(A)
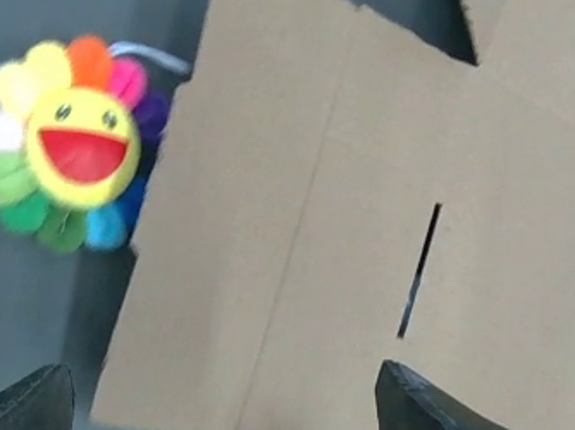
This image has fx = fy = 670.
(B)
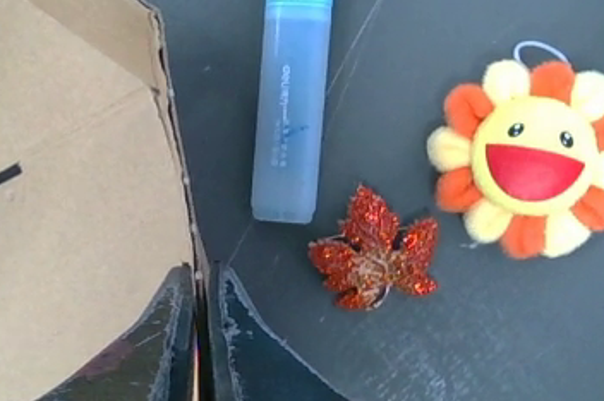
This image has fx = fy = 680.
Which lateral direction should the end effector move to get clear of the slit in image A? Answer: Left
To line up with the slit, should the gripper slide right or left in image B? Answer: Left
